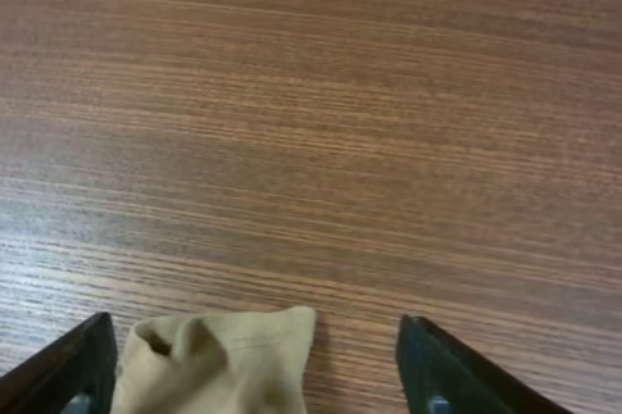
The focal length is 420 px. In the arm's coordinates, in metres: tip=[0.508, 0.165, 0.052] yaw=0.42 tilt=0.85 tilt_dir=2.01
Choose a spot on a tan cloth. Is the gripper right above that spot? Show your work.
Tan cloth: at (209, 363)
Spot straight below the gripper: (270, 347)
Error right in the image ≈ -0.022 m
Error up in the image ≈ -0.005 m
Image right, in the arm's axes = (cos(yaw), sin(yaw)) = (cos(0.42), sin(0.42)) = (0.913, 0.408)
Image up, in the arm's axes = (-sin(yaw), cos(yaw)) = (-0.408, 0.913)
Move = error right × image right + error up × image up = -0.022 × (0.913, 0.408) + (-0.005) × (-0.408, 0.913) = (-0.018, -0.014) m
Target = tip + move = (0.508, 0.165) + (-0.018, -0.014) = (0.490, 0.151) m
Distance to move = √((-0.018)² + (-0.014)²) = 0.023 m
Lined up (within 0.02 m)? 0.023 ≥ 0.02, so no
